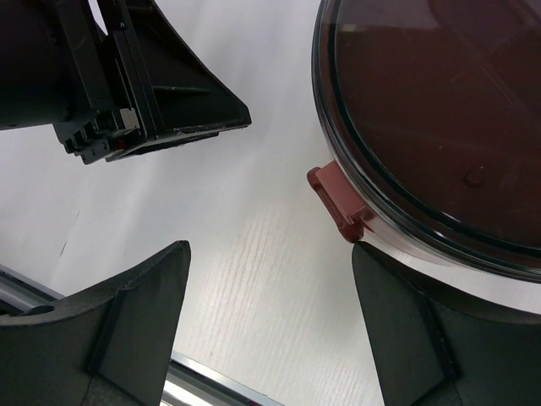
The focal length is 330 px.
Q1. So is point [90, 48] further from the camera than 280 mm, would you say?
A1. Nope.

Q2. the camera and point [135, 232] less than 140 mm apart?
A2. Nope.

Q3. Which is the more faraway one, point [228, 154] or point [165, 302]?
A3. Point [228, 154].

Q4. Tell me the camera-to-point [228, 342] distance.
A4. 284 mm.

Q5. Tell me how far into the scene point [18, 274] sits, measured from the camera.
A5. 342 mm.

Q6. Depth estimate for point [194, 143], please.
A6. 314 mm.

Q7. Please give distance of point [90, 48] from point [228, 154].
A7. 169 mm.

